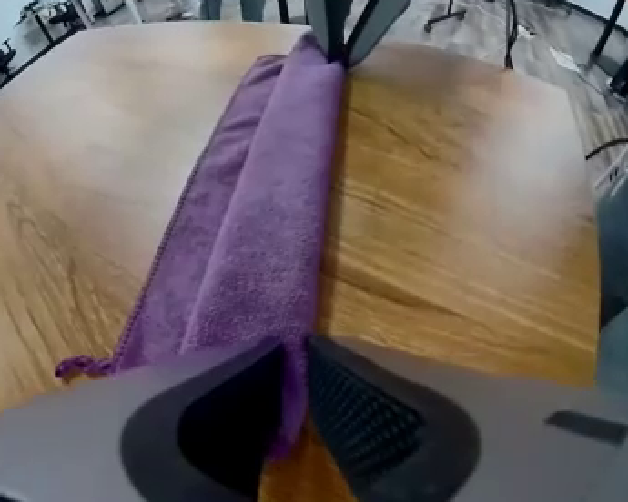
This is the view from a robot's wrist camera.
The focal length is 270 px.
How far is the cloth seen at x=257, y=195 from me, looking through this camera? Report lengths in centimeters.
Approx. 14.4 centimeters
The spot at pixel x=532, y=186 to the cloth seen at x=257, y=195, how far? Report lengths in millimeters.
Approx. 172 millimeters
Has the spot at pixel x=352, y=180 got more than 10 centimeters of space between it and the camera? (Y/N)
Y
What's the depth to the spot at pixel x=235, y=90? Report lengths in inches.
Approx. 8.2 inches
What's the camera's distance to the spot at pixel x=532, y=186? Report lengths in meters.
Approx. 0.149 meters
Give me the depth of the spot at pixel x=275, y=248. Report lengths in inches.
Approx. 5.3 inches
